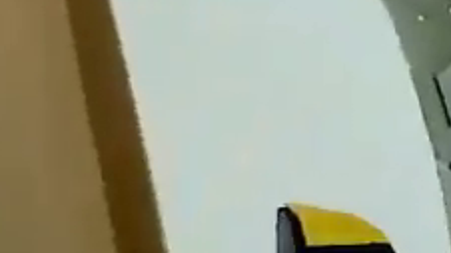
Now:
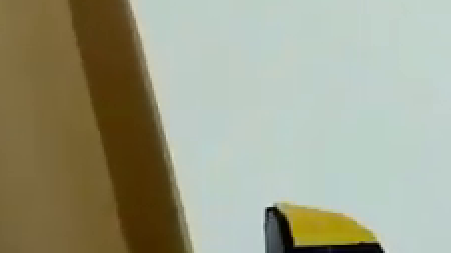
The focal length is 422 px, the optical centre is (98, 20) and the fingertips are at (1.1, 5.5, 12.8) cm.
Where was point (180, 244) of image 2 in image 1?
[159, 245]
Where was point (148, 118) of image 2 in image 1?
[138, 155]
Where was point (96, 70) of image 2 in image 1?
[98, 121]
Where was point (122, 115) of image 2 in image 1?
[117, 153]
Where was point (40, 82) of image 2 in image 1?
[58, 128]
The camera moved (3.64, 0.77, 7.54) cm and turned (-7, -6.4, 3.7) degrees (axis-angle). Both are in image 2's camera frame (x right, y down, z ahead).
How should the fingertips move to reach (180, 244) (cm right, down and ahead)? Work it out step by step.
In image 1: (159, 245)
Lens distortion: too large to triangulate
Depth by eye ≈ 17.4 cm
Right of the camera ≈ 3.8 cm
Down from the camera ≈ 10.4 cm
From the fingertips = (right, down, depth) − fingertips = (3.8, 10.4, 17.4) − (1.1, 5.5, 12.8) = (2.7, 4.9, 4.6) cm
Between the fingers? no
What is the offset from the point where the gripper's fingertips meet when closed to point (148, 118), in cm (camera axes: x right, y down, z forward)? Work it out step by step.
In image 1: (138, 155)
Lens distortion: small
Corrected for the turn = (138, 155) rotated by (7, 6.4, -3.7) degrees = (191, 98)
Disparity in x = 191 − 148 = 43 px
Pixels from centre = 191 − 98 = 93 px
Depth = (focal length × move right − pixels from centre × move ahead) ÷ disparity = (422 × 3.64 − 93 × 7.54) ÷ 43 = (1536.08 − 701.22) ÷ 43 = 834.86 ÷ 43 = 19.4 cm
Right of the camera = (x − centre x) × depth ÷ focal length = (148 − 98) × 19.4 ÷ 422 = 2.3 cm
Down from the camera = (y − centre y) × depth ÷ focal length = (118 − 20) × 19.4 ÷ 422 = 4.5 cm
From the fingertips = (right, down, depth) − fingertips = (2.3, 4.5, 19.4) − (1.1, 5.5, 12.8) = (1.2, -1.0, 6.6) cm
Between the fingers? no
